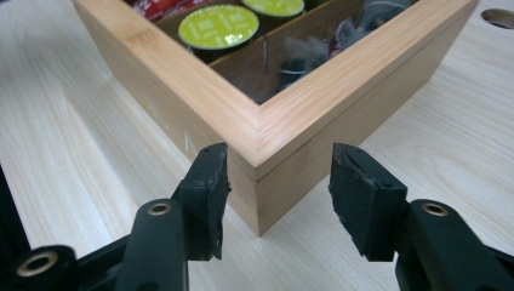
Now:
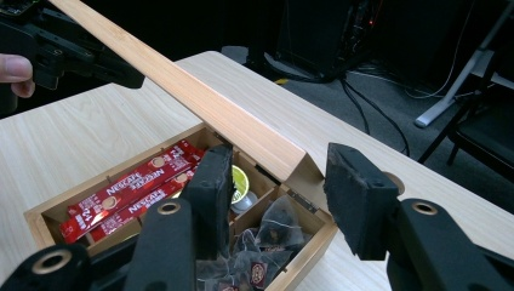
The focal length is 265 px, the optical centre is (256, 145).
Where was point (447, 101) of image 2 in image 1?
out of view
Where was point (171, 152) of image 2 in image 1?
out of view
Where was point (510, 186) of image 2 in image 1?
out of view
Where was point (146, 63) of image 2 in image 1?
moved
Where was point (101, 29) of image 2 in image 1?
out of view
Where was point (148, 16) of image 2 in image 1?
out of view
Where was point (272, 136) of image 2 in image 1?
moved
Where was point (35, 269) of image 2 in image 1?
on the gripper
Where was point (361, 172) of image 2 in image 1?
on the gripper
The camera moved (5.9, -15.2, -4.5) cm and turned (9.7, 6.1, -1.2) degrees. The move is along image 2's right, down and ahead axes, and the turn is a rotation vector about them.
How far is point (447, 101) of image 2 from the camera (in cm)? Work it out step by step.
Same point in image 1: out of view, so can't triangulate
Depth ≈ 172.5 cm
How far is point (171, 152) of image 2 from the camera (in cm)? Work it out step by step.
Same point in image 1: out of view, so can't triangulate
Depth ≈ 33.3 cm
